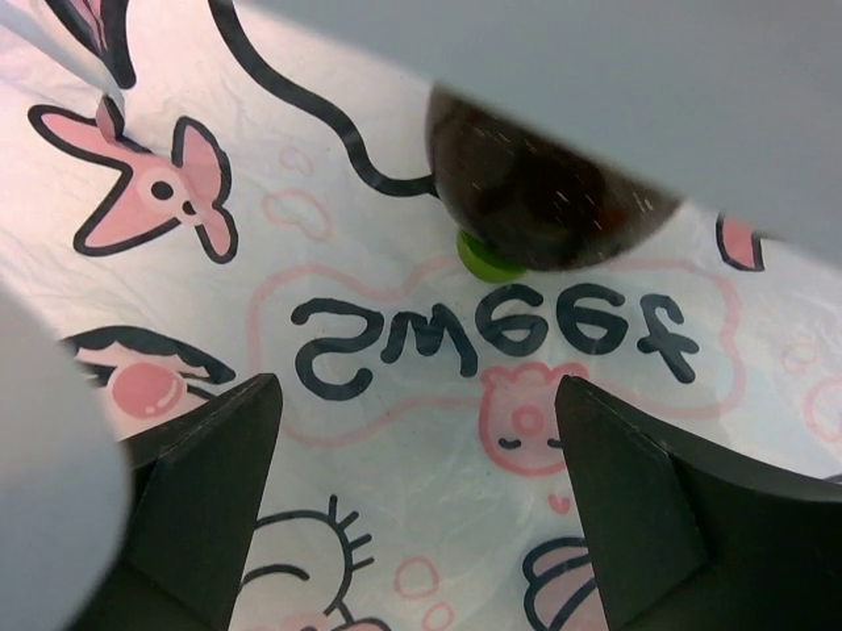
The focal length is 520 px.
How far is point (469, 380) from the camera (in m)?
0.161
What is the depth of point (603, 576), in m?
0.109
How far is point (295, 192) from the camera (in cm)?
16.7
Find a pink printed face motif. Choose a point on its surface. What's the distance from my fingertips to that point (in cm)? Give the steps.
Where the fingertips would meet: pixel (408, 379), depth ≈ 14.9 cm
Pink printed face motif: pixel (519, 430), depth ≈ 15.9 cm
Forward = object depth - fingertip depth = 15.9 - 14.9 = 1.0 cm
Right of the fingertips ≈ 3.4 cm
Down from the fingertips ≈ 1.7 cm
Distance = √(forward² + right² + down²) = √(1.0² + 3.4² + 1.7²) = 3.9 cm
